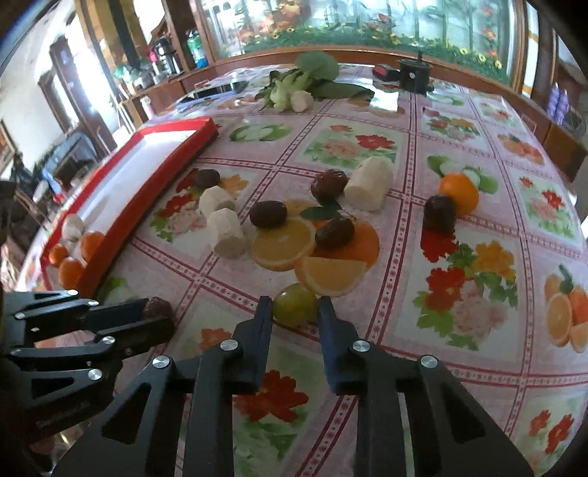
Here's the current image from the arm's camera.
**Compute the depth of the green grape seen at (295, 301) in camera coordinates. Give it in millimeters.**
113 millimeters.

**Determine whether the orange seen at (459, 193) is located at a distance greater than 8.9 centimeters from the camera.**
Yep.

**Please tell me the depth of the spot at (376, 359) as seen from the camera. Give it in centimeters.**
6.9 centimeters.

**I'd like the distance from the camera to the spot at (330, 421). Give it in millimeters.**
91 millimeters.

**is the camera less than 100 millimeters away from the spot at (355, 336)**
Yep.

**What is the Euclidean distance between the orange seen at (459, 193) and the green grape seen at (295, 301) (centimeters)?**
13.8 centimeters.

